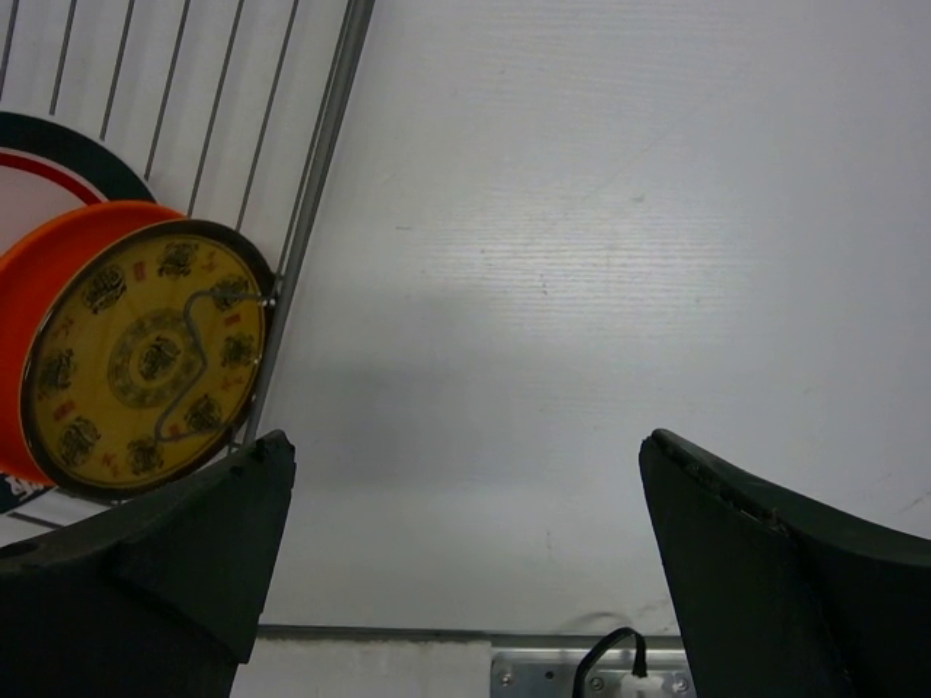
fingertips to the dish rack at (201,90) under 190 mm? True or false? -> false
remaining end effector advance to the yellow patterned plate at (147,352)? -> approximately 113 mm
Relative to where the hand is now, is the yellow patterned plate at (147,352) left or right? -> left
